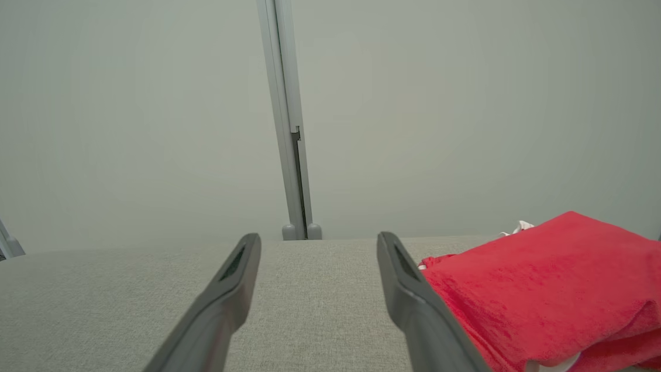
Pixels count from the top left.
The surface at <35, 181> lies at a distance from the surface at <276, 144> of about 73.7 centimeters.
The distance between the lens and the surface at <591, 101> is 63.8 centimeters.
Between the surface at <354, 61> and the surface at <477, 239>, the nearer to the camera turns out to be the surface at <477, 239>.
